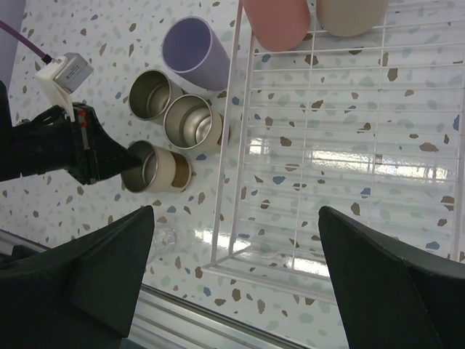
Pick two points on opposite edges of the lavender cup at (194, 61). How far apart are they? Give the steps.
Physical size ~ 7.0 cm
Edge pixels: (183, 78), (214, 33)
Size in the image = sqrt((214 - 183)**2 + (78 - 33)**2) = 55 px
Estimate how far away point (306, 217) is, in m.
0.407
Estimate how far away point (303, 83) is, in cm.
42.3
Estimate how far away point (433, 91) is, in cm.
36.3
